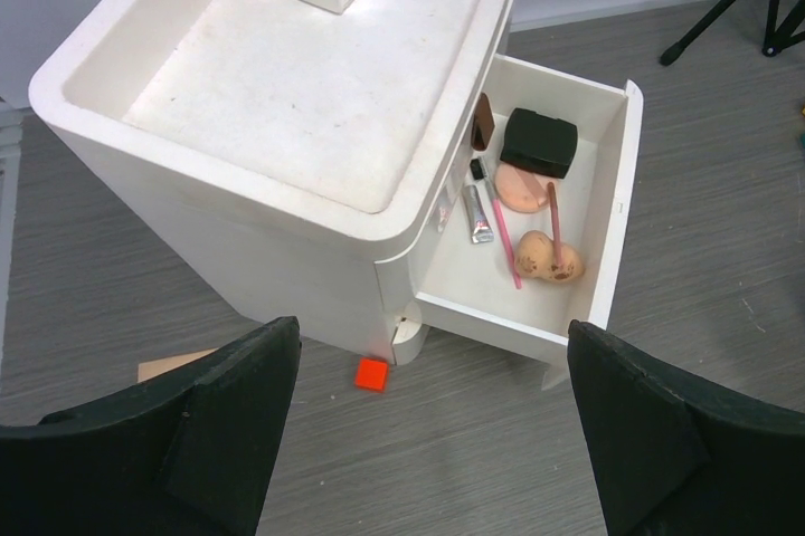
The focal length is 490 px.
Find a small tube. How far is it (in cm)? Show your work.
Pixel: (481, 233)
Edge pixels: (472, 184), (483, 243)
Apparent size = √((483 - 472)² + (243 - 184)²) = 60 px
Actual size ≈ 5.4 cm
Distance from the camera = focal length × actual size / apparent size = 490 × 5.4 / 60 = 44.1 cm
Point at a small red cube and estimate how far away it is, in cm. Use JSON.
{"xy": [372, 369], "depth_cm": 43.2}
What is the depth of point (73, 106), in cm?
23.4
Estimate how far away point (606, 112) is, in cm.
43.7
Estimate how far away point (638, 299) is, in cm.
49.5
